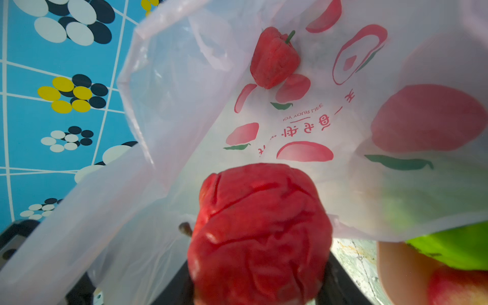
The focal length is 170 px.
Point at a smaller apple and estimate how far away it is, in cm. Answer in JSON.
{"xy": [456, 287], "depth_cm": 10.3}
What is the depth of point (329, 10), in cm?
24.1
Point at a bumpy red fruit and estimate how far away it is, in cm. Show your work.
Location: (261, 239)
Edges: (193, 234), (331, 234)
Span in the image = 331 − 193 = 138 px
Physical span ≈ 5.4 cm
Depth = focal length × physical span ÷ span in the image = 170 × 5.4 ÷ 138 = 6.7 cm
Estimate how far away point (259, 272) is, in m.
0.060
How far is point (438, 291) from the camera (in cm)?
11.2
